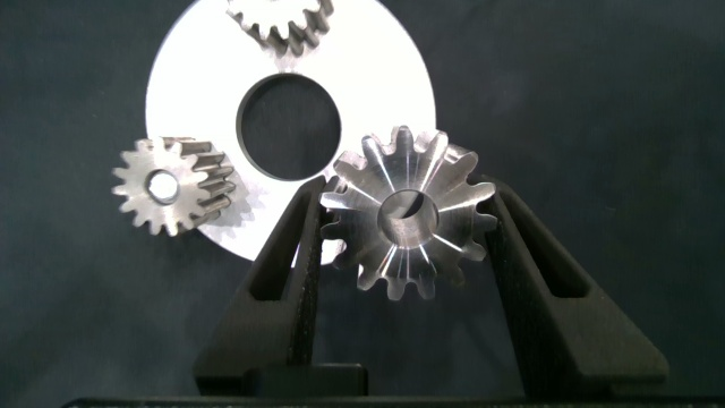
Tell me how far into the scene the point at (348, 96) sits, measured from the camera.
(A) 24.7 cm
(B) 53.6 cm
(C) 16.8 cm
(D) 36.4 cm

C

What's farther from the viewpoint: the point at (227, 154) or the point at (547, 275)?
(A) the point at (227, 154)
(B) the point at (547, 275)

A

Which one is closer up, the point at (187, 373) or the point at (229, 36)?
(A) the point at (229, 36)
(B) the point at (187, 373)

A

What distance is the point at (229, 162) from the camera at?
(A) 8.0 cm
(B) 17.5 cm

B

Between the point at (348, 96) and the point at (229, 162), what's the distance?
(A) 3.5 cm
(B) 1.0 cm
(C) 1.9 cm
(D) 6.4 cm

D

